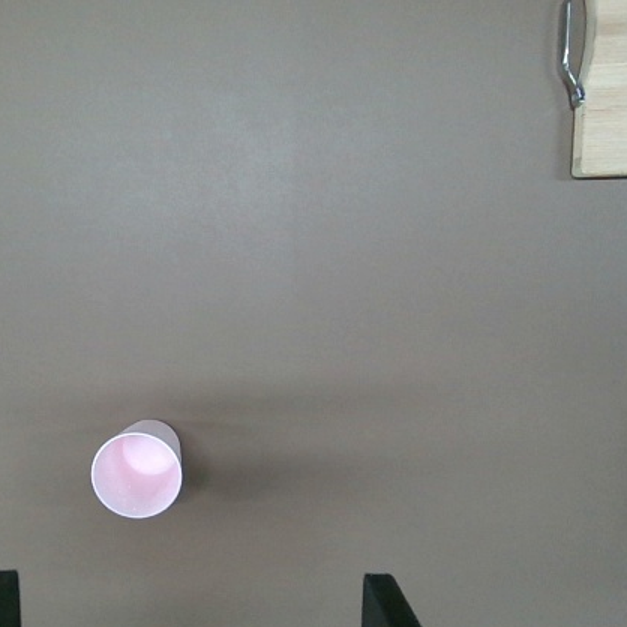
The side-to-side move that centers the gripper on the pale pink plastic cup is eight centimetres to the left.
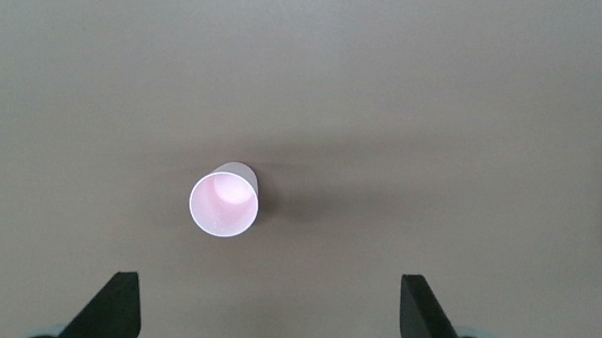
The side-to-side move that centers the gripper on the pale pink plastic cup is nine centimetres to the left.
